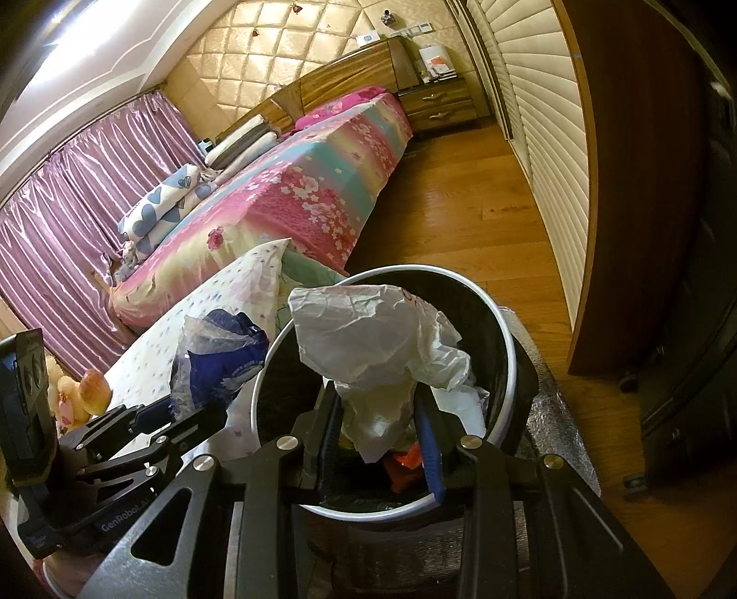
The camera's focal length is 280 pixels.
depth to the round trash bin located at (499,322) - 16 centimeters.
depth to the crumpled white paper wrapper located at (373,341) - 10 centimeters.
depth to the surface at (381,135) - 126 centimeters.
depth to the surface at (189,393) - 13 centimeters.
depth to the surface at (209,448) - 17 centimeters.
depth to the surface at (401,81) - 157 centimeters.
